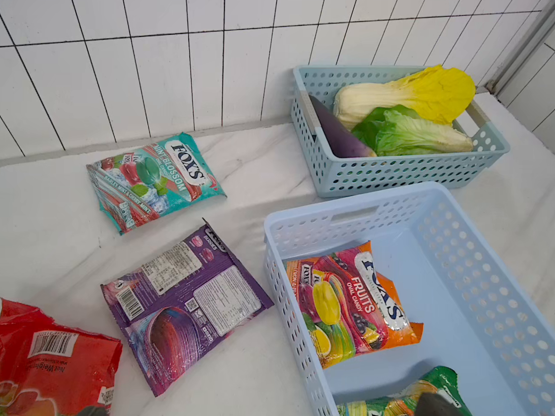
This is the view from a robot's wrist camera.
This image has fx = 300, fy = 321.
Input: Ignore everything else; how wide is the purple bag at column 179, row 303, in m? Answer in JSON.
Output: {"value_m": 0.146}
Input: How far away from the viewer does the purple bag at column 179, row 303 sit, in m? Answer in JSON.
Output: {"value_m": 0.337}
